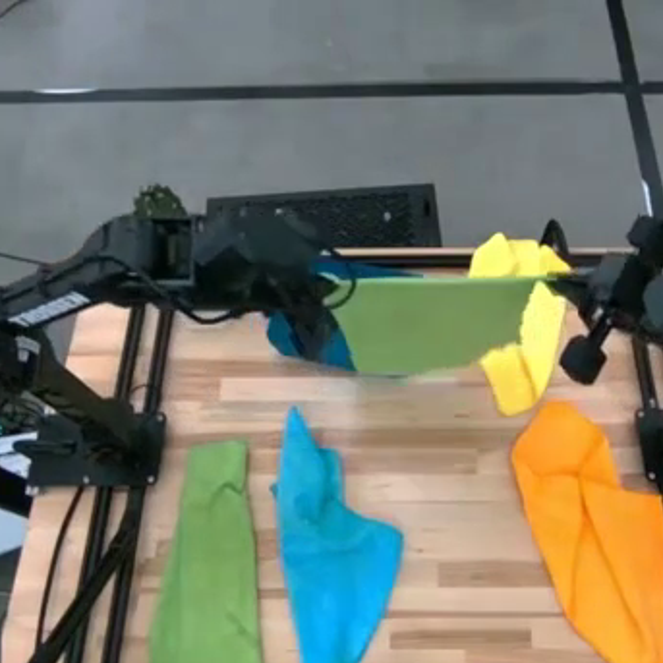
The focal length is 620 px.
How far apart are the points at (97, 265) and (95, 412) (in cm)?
37.6
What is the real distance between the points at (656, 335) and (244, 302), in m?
0.414
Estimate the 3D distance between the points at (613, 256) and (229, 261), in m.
0.362
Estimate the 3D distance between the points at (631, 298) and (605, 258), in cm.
4.6
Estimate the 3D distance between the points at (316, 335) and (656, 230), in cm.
36.9
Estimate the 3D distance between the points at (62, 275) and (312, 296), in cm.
24.3
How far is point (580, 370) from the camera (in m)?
0.632
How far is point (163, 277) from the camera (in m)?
0.552
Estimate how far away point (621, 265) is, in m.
0.581
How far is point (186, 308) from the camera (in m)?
0.593
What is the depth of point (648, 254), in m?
0.647
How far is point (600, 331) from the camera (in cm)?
65.3
